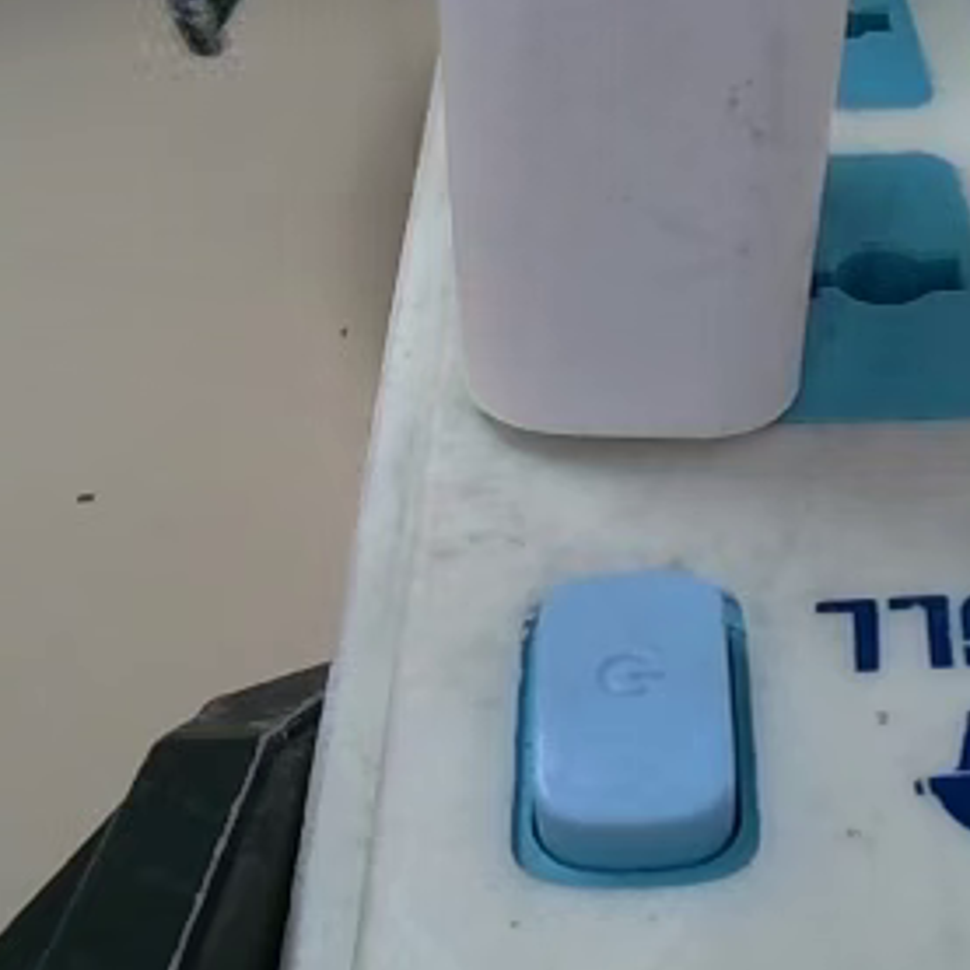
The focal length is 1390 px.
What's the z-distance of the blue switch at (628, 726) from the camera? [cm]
Around 7.2 centimetres
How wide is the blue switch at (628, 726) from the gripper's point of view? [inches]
Around 0.5 inches
